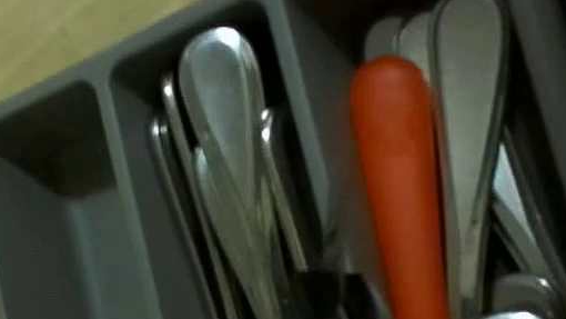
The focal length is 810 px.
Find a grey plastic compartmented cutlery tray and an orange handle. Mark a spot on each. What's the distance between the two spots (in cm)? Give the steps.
Grey plastic compartmented cutlery tray: at (100, 306), depth ≈ 31.8 cm
Orange handle: at (391, 97), depth ≈ 23.6 cm
Offset in the image plane ≈ 11.4 cm
Depth offset = 31.8 - 23.6 = 8.2 cm
Distance = √(offset in the image plane² + depth offset²) = √(11.4² + 8.2²) = 14.0 cm
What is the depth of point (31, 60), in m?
0.341
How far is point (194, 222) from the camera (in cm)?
26.7
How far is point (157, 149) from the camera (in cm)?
26.7
